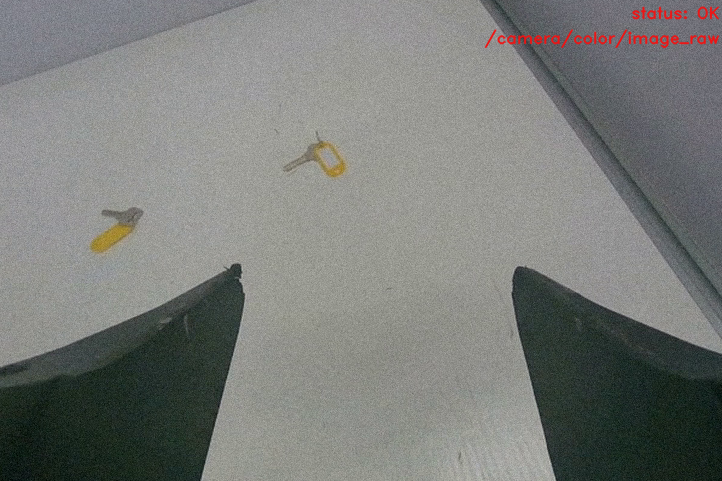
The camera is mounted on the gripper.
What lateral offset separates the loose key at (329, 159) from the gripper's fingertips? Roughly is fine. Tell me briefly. 2 inches to the left, roughly.
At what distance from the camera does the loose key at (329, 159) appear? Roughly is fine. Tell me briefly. 20 inches or so.
